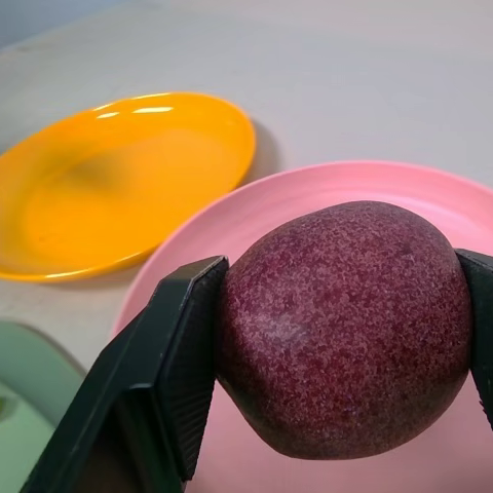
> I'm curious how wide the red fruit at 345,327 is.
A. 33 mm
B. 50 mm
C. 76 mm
B
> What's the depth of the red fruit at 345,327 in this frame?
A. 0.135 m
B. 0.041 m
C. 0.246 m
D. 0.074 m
D
